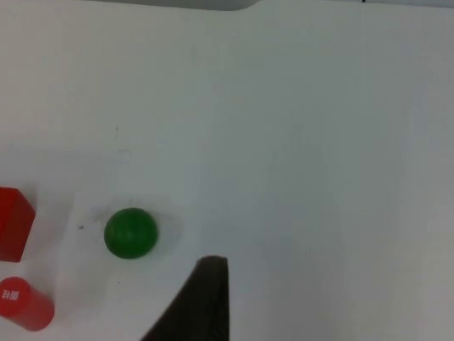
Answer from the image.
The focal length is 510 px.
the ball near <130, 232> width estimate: 4.6 cm
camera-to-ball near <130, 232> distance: 43.3 cm
